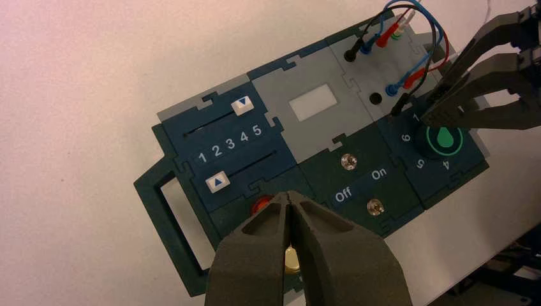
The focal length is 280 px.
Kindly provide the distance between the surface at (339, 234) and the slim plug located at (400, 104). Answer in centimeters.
Just about 25.4 cm.
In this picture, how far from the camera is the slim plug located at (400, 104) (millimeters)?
Somewhere near 296 mm.
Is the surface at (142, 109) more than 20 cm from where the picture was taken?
yes
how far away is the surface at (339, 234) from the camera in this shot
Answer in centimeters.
8.6 cm from the camera.
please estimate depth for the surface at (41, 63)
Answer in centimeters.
Its depth is about 34.5 cm.
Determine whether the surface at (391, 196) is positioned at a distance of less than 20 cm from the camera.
no
